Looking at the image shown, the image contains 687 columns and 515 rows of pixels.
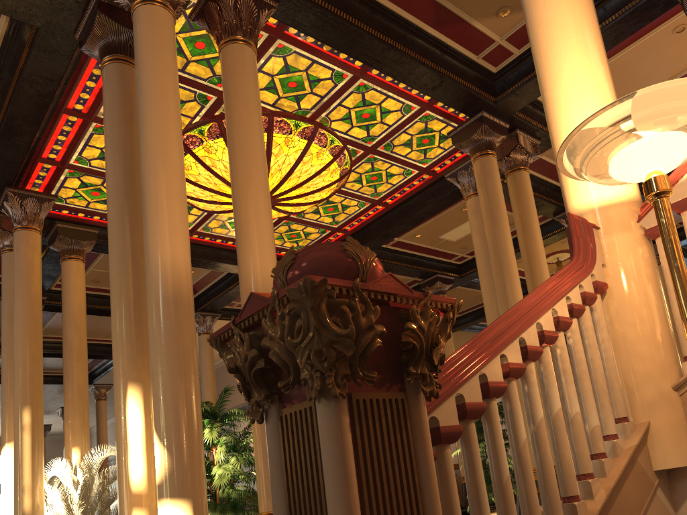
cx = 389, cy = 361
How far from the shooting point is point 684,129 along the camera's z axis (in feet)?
6.02

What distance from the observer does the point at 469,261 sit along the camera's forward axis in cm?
1472

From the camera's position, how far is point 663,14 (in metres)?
7.31

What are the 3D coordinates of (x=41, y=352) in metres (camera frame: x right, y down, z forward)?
(-4.91, -0.13, 8.23)

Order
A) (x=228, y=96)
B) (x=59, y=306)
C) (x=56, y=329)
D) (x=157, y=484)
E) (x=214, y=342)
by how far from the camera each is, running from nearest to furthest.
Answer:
(x=214, y=342) → (x=157, y=484) → (x=228, y=96) → (x=59, y=306) → (x=56, y=329)

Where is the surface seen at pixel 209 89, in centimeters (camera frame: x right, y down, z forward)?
(-231, -343, 735)

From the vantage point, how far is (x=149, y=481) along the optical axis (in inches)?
191

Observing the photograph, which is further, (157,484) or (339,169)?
(339,169)

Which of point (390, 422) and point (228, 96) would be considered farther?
point (228, 96)

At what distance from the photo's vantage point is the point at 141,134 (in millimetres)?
4822

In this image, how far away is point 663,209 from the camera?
189 cm

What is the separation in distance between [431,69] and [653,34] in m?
3.03

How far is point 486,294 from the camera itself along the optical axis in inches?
361

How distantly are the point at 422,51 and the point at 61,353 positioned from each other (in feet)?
44.8

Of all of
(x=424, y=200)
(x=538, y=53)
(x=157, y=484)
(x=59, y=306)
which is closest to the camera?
(x=538, y=53)

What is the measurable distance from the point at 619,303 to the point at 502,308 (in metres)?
5.33

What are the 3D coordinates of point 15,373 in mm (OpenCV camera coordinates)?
(-5110, 171, 7980)

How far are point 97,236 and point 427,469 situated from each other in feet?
34.8

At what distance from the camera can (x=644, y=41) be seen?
774cm

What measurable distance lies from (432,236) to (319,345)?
12.1m

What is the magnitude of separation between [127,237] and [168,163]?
35.3 inches

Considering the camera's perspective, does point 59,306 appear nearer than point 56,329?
Yes

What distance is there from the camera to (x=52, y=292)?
1273cm
